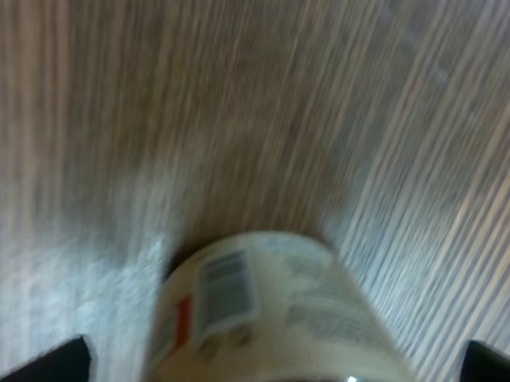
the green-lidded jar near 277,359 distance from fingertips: 3 cm
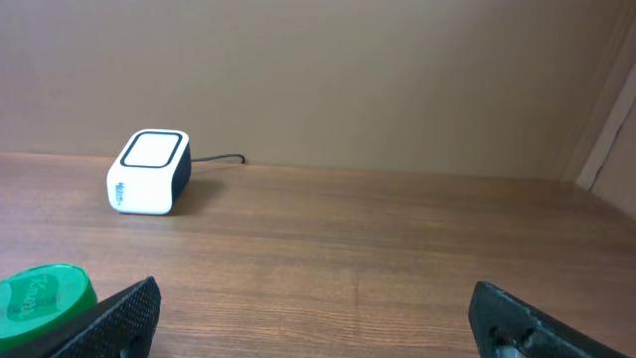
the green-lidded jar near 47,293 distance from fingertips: 22 cm
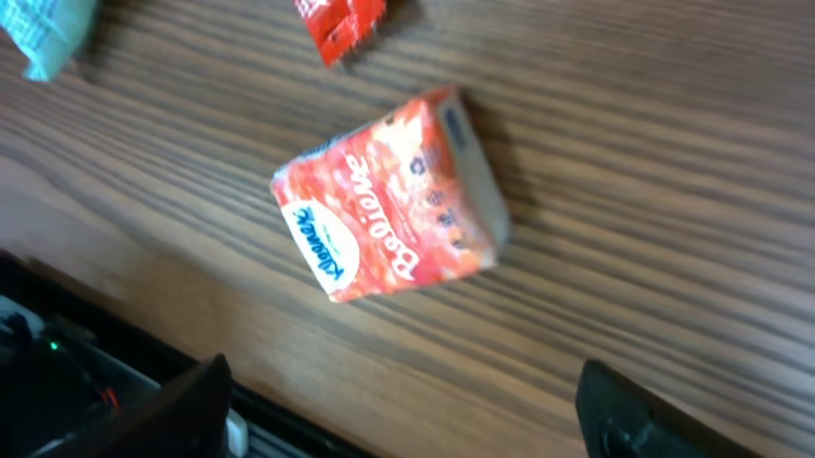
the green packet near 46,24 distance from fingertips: 20 cm
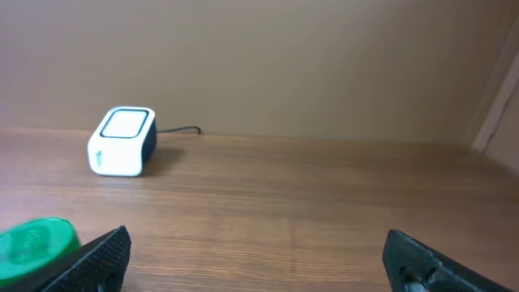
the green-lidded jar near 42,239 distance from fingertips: 22 cm
